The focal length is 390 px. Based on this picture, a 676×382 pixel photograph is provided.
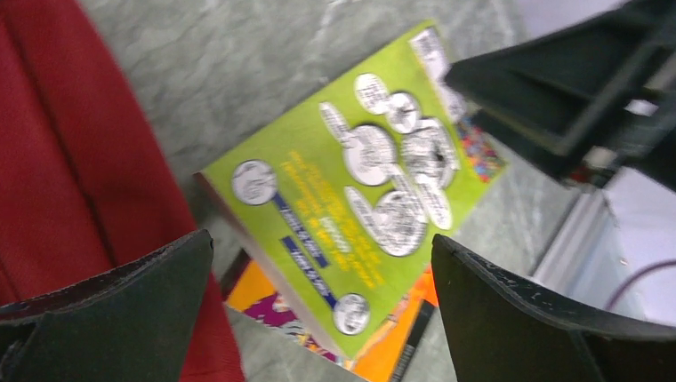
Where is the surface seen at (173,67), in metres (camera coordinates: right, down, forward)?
(-0.090, -0.067, 0.210)

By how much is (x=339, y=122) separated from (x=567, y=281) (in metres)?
0.37

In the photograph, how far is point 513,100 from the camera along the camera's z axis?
0.641 feet

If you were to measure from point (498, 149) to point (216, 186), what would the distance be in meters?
0.23

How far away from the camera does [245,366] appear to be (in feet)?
0.74

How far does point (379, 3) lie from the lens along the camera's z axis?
0.29 meters

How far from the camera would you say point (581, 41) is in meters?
0.18

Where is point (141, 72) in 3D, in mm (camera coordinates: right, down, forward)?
(-103, -62, 201)

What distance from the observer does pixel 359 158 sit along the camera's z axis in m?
0.23

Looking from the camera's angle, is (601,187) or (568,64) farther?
(601,187)

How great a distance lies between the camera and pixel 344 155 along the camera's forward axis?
22.4cm

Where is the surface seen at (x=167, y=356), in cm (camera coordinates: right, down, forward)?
(-5.0, 4.8, 11.0)

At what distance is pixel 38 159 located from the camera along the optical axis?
5.17 inches

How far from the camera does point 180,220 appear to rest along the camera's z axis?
0.17 meters

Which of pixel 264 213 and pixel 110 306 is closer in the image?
pixel 110 306

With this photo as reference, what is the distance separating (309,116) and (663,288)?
1.903 feet

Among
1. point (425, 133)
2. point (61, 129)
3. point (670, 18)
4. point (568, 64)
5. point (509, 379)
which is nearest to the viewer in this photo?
point (509, 379)

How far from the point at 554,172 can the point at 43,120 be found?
281 mm

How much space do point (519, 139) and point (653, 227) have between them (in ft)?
1.15

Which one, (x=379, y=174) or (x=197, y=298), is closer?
(x=197, y=298)

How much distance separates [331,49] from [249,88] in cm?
7.0

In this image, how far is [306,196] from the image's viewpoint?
0.687ft

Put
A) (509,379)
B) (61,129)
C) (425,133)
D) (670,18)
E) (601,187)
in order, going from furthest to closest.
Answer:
(425,133) > (601,187) > (670,18) > (61,129) > (509,379)
